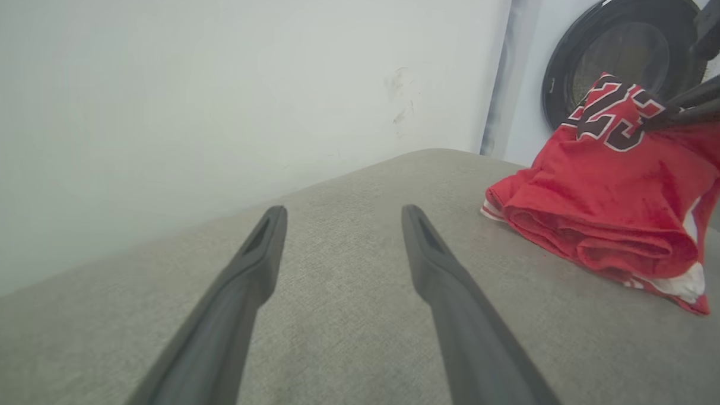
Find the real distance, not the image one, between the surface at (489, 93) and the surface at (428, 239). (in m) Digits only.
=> 1.131
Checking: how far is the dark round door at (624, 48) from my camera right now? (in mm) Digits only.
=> 846
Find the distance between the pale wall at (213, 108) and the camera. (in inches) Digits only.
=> 18.1
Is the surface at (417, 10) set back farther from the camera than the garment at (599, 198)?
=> yes
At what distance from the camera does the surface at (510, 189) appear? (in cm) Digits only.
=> 32.1
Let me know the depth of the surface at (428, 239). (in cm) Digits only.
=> 8.8
